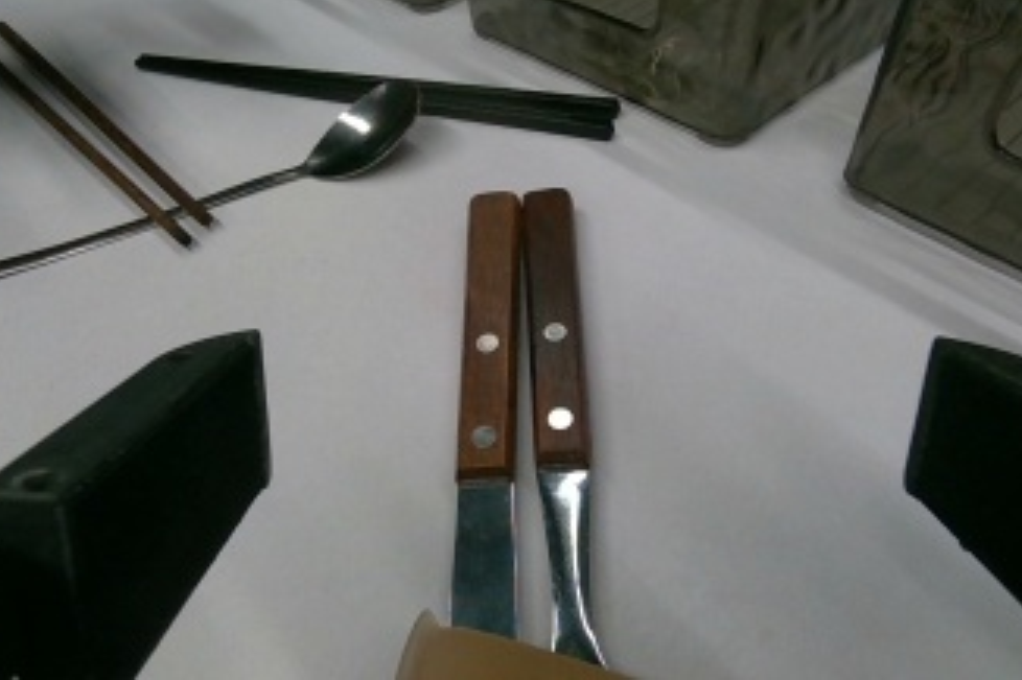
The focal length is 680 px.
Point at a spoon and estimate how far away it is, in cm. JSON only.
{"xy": [371, 123], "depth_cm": 24.2}
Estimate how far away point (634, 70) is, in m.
0.249
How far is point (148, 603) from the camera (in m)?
0.065
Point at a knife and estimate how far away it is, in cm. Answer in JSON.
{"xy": [487, 405], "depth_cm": 16.4}
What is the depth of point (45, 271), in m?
0.231
